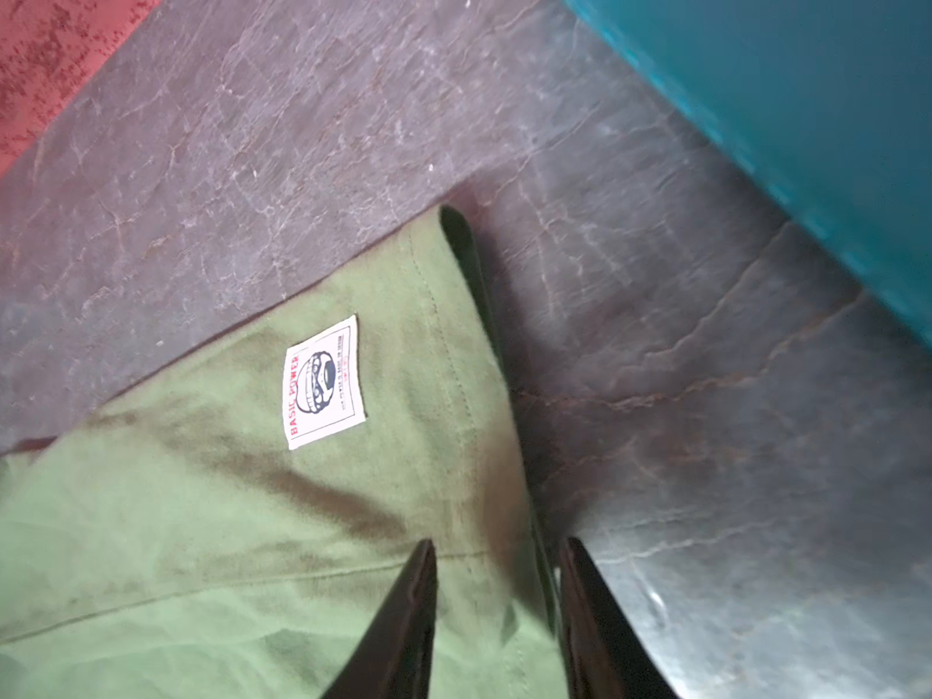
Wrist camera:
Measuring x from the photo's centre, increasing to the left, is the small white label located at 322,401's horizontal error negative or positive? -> Positive
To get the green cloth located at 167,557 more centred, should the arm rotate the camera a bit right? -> No
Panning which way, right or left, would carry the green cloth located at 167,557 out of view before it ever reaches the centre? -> Right
